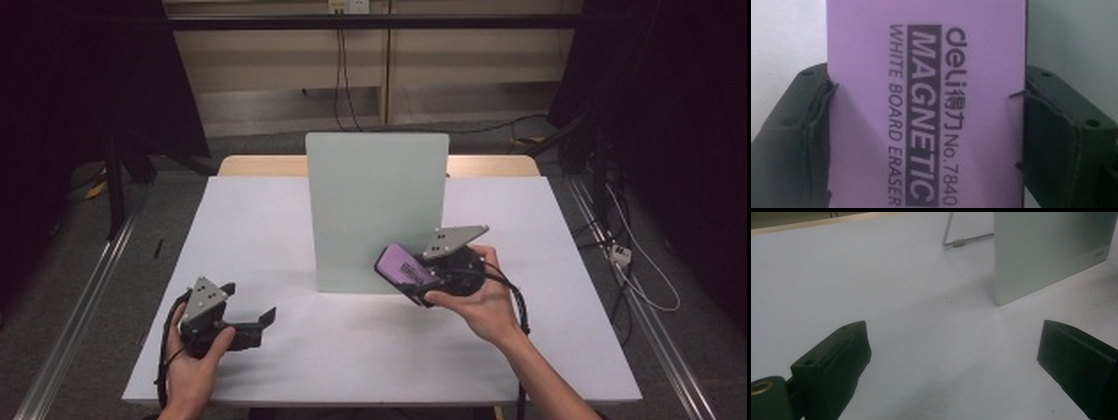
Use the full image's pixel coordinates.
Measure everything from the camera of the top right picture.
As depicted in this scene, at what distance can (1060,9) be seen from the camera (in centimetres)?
12.6

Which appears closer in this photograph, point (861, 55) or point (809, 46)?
point (861, 55)

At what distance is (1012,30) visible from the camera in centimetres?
8.3

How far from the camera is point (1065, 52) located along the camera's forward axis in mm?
123

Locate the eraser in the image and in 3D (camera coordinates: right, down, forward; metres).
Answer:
(929, 68), at (-0.001, -0.008, 0.084)

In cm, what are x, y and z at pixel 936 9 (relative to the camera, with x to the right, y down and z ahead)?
(0.0, -2.2, 8.2)

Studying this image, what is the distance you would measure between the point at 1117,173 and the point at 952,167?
0.033 meters

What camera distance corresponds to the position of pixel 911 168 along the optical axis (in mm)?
86

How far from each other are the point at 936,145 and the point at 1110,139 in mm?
35

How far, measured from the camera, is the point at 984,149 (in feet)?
0.283

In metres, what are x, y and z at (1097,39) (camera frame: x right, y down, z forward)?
(0.052, -0.021, 0.123)

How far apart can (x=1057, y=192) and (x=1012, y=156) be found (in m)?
0.013

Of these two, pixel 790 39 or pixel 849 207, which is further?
pixel 790 39

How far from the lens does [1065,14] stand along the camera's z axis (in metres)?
0.126

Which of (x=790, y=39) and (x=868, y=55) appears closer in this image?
(x=868, y=55)

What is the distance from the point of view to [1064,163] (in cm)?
7.5

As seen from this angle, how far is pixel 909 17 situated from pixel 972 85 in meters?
0.021

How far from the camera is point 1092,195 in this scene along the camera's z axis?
0.075 meters
